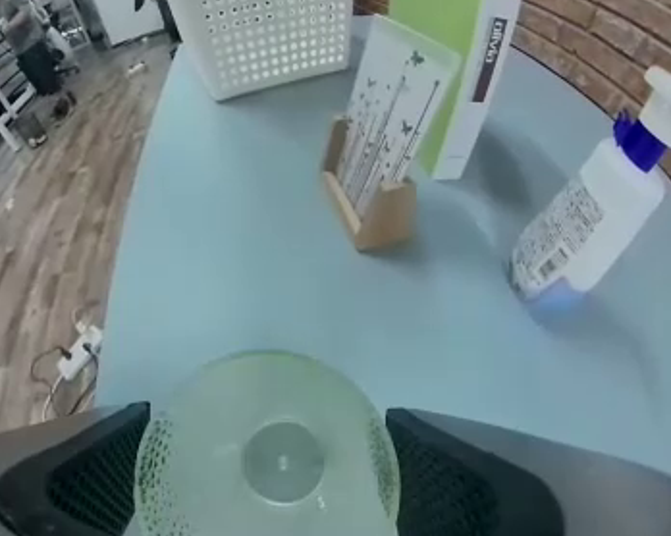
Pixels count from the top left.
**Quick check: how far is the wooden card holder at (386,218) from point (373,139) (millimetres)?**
58 millimeters.

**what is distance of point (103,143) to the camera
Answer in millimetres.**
1581 millimeters.

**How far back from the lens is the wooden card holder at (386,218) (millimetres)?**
202 millimeters.

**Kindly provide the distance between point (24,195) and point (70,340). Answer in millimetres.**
1429 millimeters.

